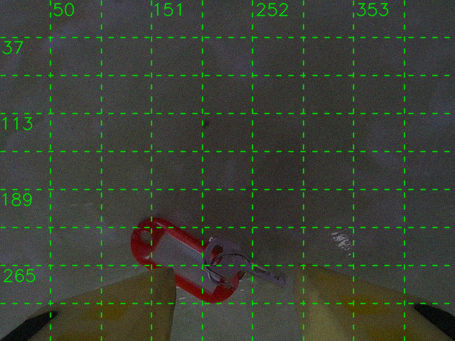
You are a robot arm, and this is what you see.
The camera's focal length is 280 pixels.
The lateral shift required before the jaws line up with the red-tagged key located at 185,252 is 20 millimeters left.
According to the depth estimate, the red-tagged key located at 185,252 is 116 millimeters from the camera.
